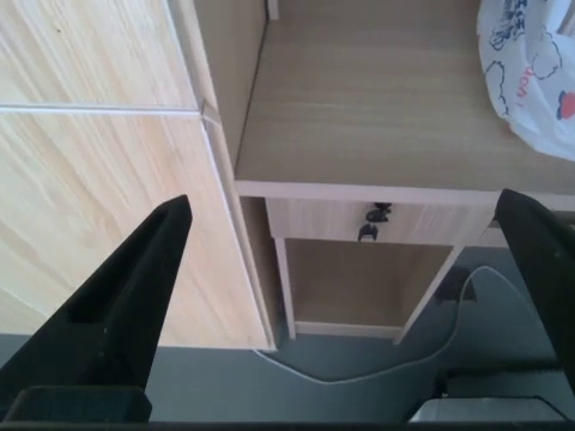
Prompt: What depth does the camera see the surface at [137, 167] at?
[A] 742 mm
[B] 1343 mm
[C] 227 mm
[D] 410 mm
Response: D

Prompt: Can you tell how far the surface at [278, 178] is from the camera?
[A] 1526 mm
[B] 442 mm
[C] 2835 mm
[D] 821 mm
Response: B

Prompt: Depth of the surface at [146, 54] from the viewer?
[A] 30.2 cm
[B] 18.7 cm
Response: A

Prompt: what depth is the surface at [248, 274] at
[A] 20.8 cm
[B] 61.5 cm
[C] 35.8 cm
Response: B

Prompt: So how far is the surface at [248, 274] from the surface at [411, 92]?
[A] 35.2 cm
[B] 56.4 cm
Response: A

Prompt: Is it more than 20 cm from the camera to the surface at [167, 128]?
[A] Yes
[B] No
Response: A

